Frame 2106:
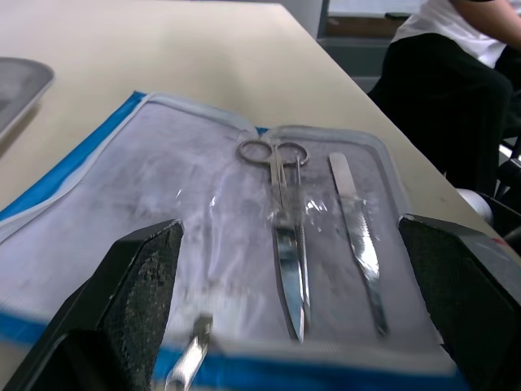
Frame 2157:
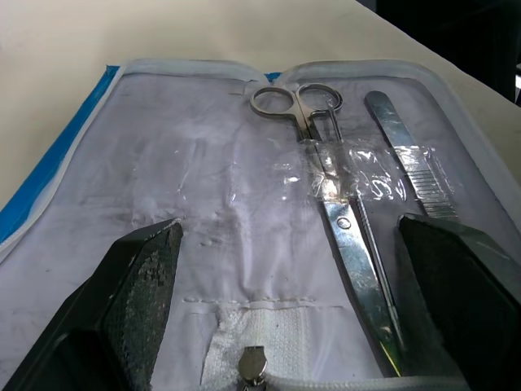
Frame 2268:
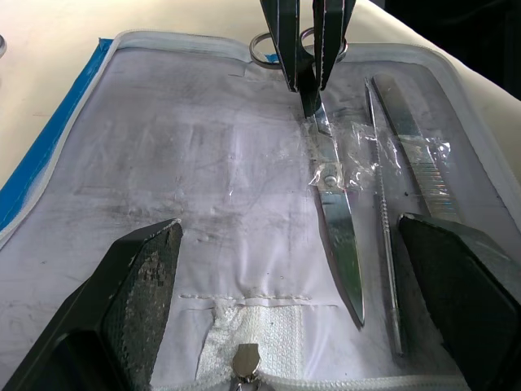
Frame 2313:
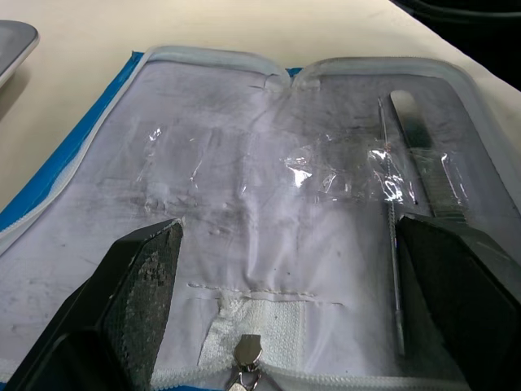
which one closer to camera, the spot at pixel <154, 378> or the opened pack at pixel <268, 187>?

The spot at pixel <154, 378> is nearer the lens.

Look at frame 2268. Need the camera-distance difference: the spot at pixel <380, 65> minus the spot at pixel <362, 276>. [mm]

That's about 78 mm.

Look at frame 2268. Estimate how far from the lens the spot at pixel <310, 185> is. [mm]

Its depth is about 114 mm.

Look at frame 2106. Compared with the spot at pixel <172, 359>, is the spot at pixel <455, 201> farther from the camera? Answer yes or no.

Yes.

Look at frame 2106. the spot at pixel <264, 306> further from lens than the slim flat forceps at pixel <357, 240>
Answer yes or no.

No.

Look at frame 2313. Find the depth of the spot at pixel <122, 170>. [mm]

Its depth is about 122 mm.

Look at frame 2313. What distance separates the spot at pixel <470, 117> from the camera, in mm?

Roughly 143 mm.

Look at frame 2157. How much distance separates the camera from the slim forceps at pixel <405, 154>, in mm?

It's 127 mm away.

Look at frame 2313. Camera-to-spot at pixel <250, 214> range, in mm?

Depth: 108 mm.

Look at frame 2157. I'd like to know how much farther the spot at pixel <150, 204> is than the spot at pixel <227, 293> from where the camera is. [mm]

That's about 21 mm.

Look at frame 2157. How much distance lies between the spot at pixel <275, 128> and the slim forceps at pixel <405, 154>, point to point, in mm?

It's about 54 mm.

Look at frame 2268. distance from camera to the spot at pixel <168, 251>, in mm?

It's roughly 88 mm from the lens.

